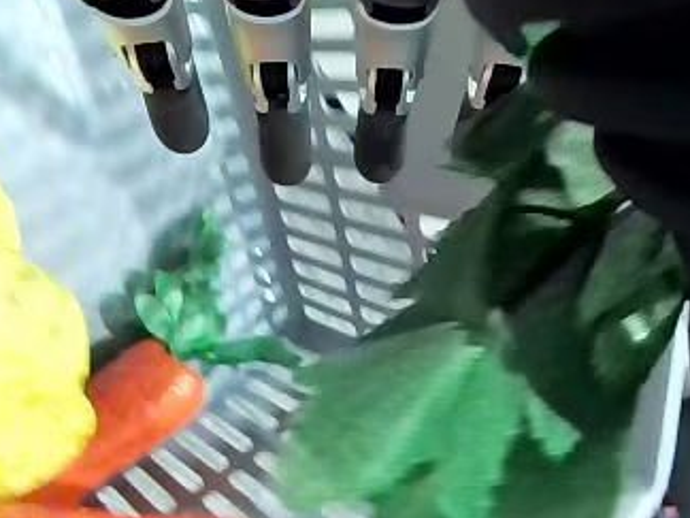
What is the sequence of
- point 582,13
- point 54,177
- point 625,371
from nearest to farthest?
point 582,13 < point 625,371 < point 54,177

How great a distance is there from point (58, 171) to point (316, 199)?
119mm

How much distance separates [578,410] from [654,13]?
7.6 cm

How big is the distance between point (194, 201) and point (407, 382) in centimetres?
23.6

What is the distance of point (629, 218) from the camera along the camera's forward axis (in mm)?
118

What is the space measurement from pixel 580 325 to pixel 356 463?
0.050m

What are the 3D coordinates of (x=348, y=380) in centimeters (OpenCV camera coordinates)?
(0.1, 2.3, 12.3)

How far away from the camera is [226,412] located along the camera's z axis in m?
0.342

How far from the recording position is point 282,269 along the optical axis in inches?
14.70

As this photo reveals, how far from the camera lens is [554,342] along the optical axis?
0.120 metres

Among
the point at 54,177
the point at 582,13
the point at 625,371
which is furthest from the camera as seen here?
the point at 54,177

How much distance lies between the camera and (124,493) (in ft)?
1.012

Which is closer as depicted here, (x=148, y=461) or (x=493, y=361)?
(x=493, y=361)

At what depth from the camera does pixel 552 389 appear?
0.388 ft

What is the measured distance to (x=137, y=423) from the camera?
11.55 inches

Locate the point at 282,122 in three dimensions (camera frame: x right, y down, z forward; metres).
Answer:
(-0.016, -0.036, 0.173)

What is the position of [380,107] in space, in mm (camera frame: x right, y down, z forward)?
(9, -36, 155)

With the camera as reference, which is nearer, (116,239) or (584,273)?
(584,273)

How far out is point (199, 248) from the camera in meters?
0.333

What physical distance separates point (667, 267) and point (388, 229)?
225 mm

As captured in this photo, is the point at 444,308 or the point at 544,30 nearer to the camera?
the point at 544,30

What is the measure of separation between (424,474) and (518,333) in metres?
0.031

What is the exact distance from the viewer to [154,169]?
31.3 centimetres
